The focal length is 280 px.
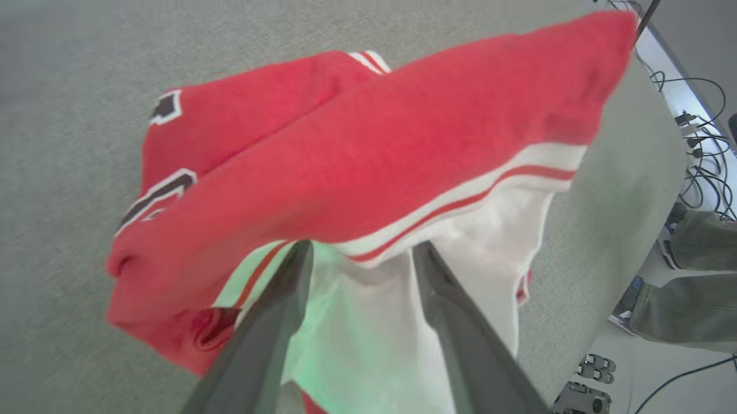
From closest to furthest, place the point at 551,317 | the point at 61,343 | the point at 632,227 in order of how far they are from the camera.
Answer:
the point at 61,343
the point at 551,317
the point at 632,227

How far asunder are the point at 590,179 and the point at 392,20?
230 mm

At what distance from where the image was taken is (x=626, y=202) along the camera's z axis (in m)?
0.270

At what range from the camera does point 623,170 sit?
27.7 cm

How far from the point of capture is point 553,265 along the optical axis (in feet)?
0.736

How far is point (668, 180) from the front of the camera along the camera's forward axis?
0.984 ft

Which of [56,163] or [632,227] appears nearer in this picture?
[56,163]

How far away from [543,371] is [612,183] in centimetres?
19.2

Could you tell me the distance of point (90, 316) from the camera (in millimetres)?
136

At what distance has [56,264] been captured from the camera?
13.7 centimetres

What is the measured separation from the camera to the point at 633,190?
10.88 inches

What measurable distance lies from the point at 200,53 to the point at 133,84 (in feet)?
0.149

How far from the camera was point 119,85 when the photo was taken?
167 mm

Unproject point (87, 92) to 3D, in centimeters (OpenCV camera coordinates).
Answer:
(-17.0, -6.5, 16.2)

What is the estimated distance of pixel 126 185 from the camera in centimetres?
15.4

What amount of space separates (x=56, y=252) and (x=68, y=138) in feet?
0.214

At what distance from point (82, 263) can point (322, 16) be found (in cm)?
22.1

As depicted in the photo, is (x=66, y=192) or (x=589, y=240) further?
(x=589, y=240)

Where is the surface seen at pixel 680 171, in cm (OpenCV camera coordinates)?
(36.7, -3.3, 31.1)

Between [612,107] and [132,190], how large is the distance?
0.427 metres

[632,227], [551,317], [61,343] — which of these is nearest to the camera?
[61,343]

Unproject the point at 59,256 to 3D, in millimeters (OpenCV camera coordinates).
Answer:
(-161, 30, 138)

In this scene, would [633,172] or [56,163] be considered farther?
[633,172]
